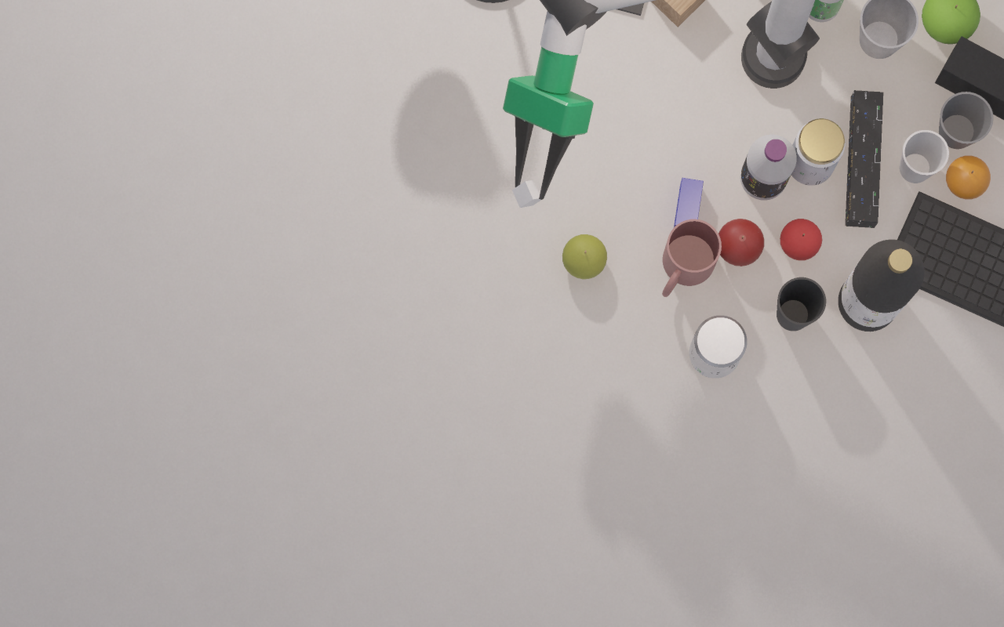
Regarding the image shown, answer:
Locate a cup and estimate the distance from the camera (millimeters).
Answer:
(965, 120), 3836 millimeters

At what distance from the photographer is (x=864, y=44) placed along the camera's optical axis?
3.810 m

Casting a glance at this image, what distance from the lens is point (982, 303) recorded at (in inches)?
148.66

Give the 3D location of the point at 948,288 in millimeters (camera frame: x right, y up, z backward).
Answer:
(641, 35, -3780)

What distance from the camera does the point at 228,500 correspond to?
3743mm

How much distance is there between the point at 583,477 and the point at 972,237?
25.95 inches

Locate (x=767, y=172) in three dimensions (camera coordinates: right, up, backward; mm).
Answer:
(372, 197, -3689)

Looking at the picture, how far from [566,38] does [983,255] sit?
2.447ft

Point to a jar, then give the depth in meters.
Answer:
[817, 151], 3.689 meters

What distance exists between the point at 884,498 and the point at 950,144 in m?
0.522

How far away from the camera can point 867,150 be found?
379.2cm

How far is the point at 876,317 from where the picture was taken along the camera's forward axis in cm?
366.7

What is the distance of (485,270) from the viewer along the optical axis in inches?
149.65

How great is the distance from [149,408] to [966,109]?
1255 mm

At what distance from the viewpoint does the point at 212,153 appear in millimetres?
3831

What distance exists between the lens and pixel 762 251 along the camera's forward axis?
12.355 ft
